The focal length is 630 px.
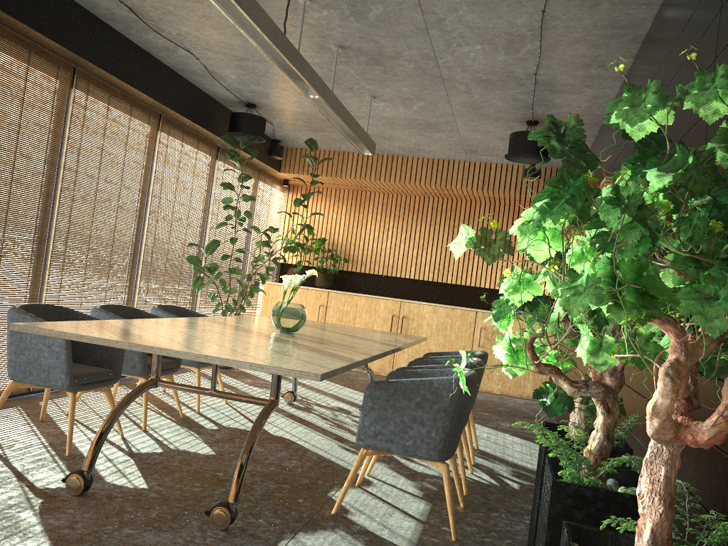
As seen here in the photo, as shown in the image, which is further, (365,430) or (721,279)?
(365,430)

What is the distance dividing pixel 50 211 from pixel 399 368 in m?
3.56

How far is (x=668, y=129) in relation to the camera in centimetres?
347

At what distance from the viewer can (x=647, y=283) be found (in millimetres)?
1257

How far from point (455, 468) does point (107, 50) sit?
15.8 feet

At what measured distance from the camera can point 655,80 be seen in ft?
3.96

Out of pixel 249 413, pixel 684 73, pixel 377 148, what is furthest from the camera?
pixel 377 148

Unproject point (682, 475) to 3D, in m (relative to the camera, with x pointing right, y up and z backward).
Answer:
(1.23, -0.78, -2.43)

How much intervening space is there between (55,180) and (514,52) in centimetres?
424

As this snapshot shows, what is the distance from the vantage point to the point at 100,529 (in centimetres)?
317

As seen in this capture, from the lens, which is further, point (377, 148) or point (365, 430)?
point (377, 148)

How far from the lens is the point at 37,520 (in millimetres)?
3170

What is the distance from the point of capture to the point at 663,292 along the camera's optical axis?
1247 millimetres

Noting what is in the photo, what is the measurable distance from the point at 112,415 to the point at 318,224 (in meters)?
7.84

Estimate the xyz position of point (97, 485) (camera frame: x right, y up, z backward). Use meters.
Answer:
(-1.59, -1.27, -3.76)

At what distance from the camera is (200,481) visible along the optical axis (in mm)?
4062

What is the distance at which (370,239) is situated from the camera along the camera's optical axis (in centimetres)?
1105

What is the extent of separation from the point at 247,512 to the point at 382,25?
3.77m

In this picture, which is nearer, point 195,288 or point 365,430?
point 365,430

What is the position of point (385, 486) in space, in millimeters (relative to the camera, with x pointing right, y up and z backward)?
(153, -1510, -4456)

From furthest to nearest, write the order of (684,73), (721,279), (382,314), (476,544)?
1. (382,314)
2. (476,544)
3. (684,73)
4. (721,279)

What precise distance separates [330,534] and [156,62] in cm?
523

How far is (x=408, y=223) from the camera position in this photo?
1090 centimetres
